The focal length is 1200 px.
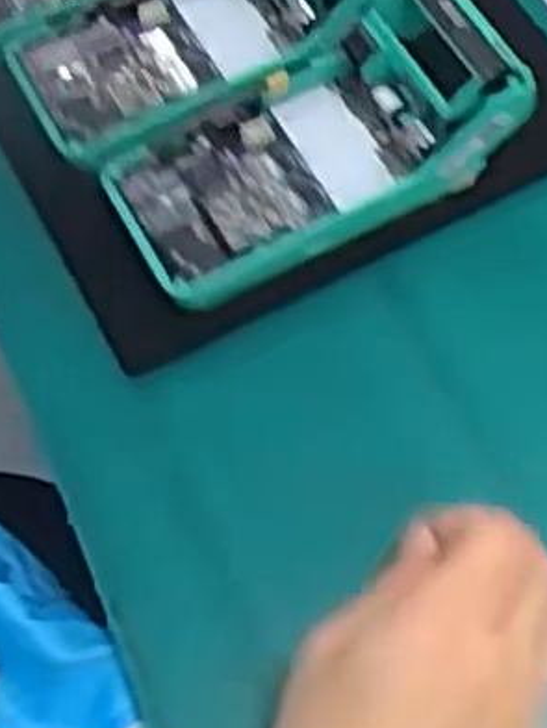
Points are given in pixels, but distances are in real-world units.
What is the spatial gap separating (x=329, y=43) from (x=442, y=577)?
23.6 cm

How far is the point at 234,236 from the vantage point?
1.599 feet

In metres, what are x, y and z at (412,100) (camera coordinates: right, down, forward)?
(0.058, -0.110, 0.491)

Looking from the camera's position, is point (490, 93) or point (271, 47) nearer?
point (490, 93)

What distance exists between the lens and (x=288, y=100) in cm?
51.2

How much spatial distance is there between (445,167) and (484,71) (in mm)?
46

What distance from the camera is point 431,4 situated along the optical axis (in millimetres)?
475

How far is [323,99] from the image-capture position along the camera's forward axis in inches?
20.26

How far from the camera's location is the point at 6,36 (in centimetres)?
50.9

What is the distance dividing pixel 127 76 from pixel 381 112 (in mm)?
111

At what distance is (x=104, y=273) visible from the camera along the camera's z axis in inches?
19.48

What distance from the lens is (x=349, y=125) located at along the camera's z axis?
1.684 ft

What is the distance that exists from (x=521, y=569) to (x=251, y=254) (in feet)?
0.54

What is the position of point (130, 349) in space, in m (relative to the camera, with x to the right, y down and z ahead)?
(-0.057, -0.007, 0.484)

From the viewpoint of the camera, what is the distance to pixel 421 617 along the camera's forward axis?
377mm

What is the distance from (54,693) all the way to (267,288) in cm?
17.3

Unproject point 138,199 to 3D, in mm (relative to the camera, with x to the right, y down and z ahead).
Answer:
(-55, -68, 489)

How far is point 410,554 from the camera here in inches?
16.15

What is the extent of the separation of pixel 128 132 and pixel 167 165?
0.076 feet
